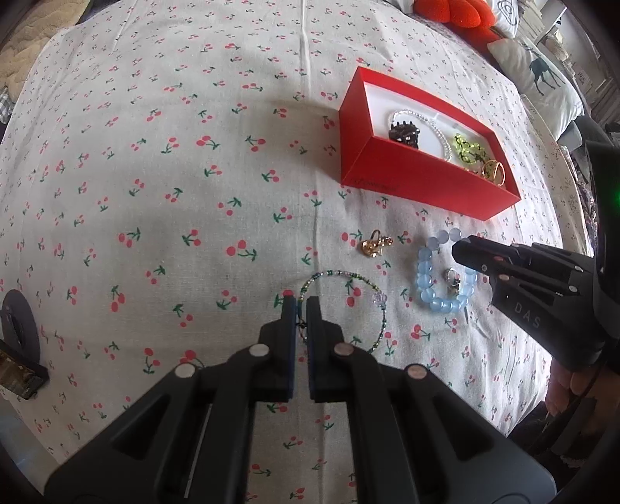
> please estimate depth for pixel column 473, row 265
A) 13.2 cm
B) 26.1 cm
A
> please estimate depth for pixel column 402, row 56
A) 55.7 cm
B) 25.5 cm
B
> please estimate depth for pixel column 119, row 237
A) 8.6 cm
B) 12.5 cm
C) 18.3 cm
B
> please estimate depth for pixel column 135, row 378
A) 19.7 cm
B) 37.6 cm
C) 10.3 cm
C
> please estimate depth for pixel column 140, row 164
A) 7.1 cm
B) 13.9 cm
B
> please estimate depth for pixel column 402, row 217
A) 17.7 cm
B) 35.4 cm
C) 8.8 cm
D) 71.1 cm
A
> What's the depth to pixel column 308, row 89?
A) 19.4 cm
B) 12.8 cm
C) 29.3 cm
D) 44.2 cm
A
